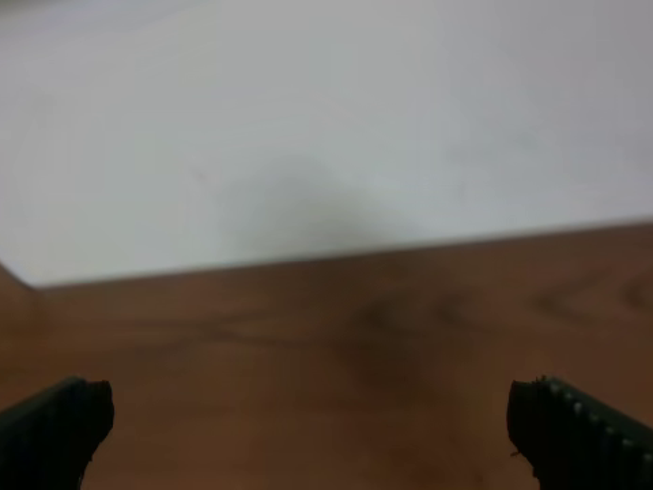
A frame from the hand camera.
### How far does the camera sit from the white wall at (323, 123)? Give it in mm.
The camera is 446 millimetres from the white wall at (323, 123).

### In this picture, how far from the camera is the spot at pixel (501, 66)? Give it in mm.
The camera is 401 millimetres from the spot at pixel (501, 66).

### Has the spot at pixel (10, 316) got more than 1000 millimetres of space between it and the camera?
No

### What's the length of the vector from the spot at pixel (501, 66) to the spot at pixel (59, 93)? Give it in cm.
approx 41.8 centimetres

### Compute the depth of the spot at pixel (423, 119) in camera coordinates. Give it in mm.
Depth: 442 millimetres.

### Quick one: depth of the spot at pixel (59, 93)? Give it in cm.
Close to 41.8 centimetres.

